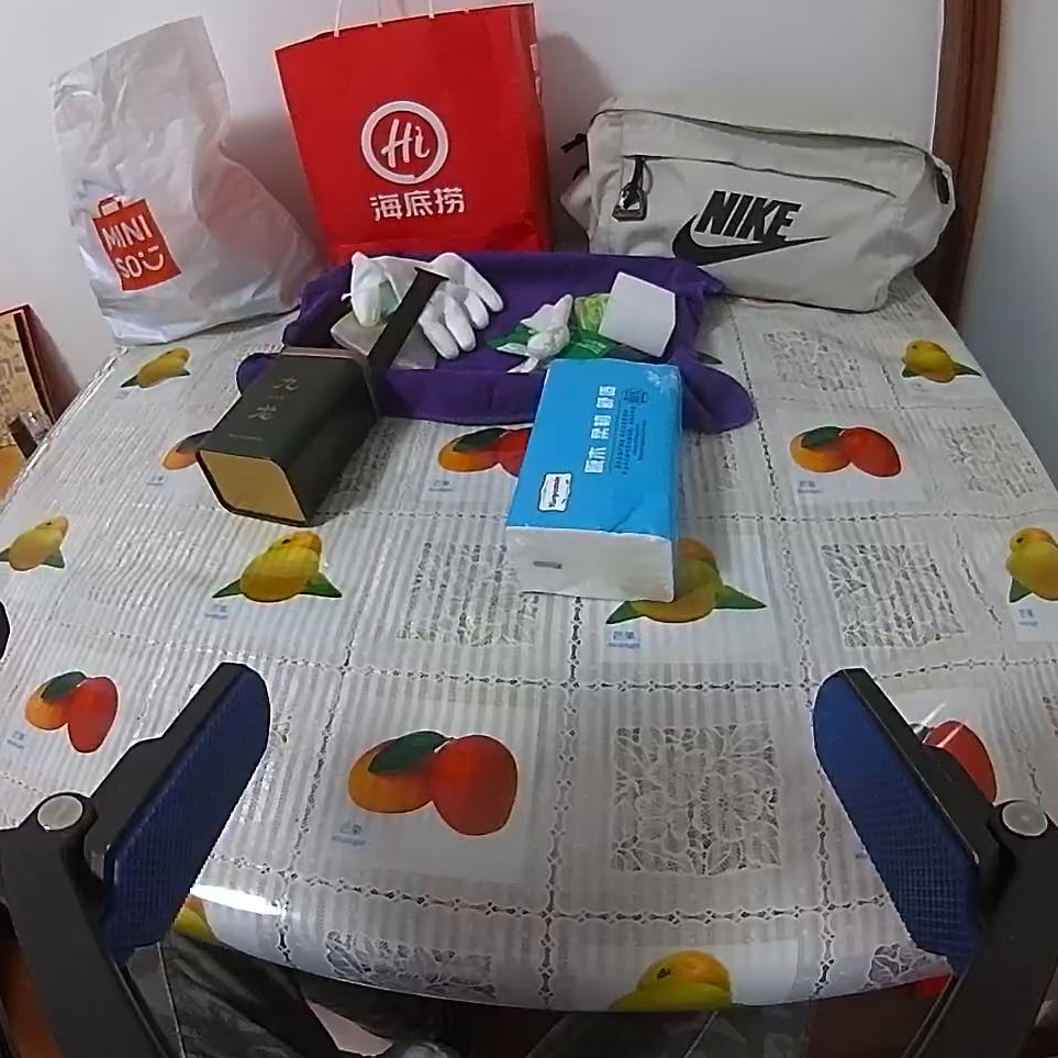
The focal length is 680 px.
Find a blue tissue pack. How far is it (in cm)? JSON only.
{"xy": [592, 510], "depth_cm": 34.8}
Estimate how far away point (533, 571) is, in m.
0.371
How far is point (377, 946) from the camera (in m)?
0.244
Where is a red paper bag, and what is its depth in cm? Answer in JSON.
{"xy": [415, 118], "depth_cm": 55.0}
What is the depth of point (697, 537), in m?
0.403
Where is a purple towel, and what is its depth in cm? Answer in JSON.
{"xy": [476, 386], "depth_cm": 48.1}
